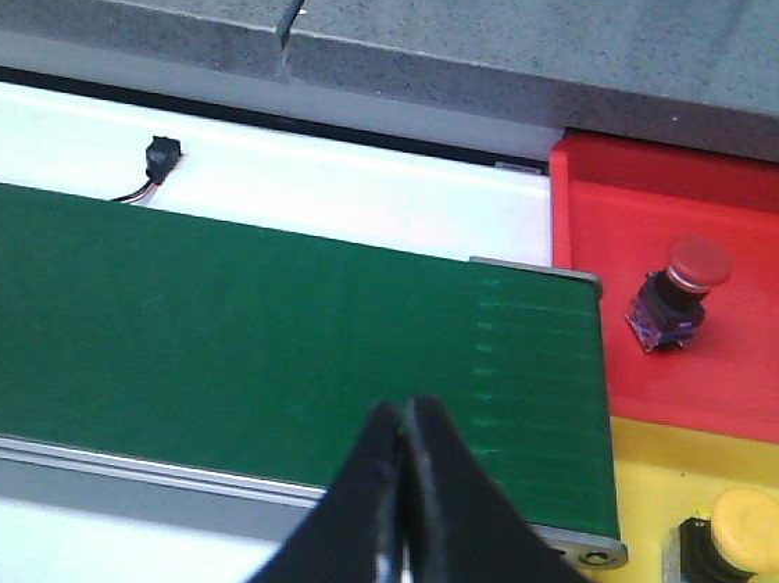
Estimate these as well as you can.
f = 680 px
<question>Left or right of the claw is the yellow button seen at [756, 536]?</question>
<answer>right</answer>
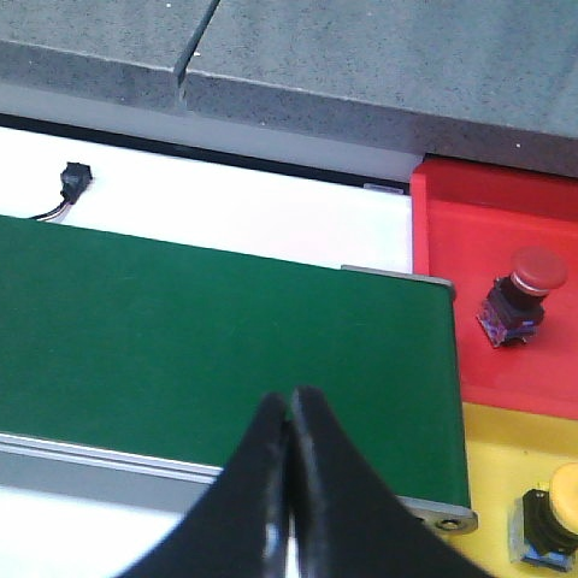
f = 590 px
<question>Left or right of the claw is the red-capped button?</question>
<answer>right</answer>
